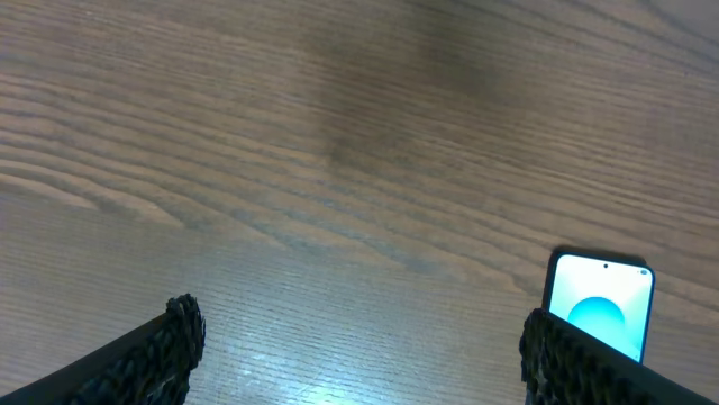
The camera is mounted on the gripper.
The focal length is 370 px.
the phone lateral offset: Right 174 mm.
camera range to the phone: 263 mm.
